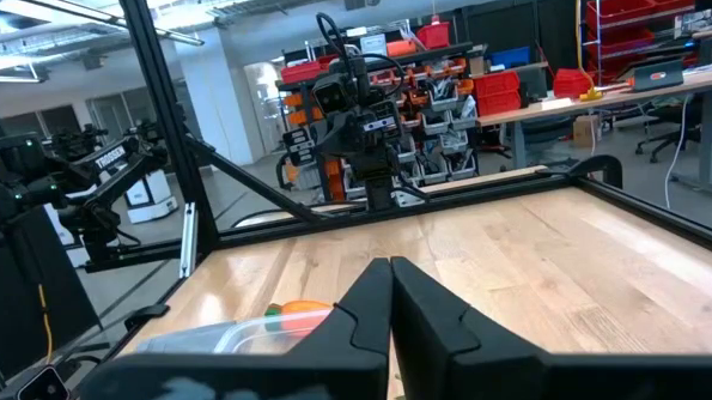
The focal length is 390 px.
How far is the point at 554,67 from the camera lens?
3690 mm

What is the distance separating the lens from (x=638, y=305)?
1.232 feet

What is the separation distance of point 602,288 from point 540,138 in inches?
110.67

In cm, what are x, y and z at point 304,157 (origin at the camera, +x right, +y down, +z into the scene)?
(-8.2, -6.7, 61.4)

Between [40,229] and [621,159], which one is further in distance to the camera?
[621,159]

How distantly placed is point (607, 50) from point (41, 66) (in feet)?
20.04

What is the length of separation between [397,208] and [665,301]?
17.33 inches

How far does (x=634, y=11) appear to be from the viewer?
3.62 meters

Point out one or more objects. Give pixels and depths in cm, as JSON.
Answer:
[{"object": "tupperware", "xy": [269, 338], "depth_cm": 39.4}]

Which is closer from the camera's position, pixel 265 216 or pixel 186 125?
pixel 186 125

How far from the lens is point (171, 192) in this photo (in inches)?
149.58

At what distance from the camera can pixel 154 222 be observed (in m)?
3.80

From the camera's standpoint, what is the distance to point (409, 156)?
7.325 ft

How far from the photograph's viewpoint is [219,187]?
12.716ft

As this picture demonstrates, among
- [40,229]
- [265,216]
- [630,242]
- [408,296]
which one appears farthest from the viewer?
[40,229]

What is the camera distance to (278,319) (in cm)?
39.5

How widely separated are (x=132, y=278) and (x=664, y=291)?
3.47 metres

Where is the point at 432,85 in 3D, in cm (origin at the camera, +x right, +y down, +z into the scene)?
(41.2, -61.8, 211.7)
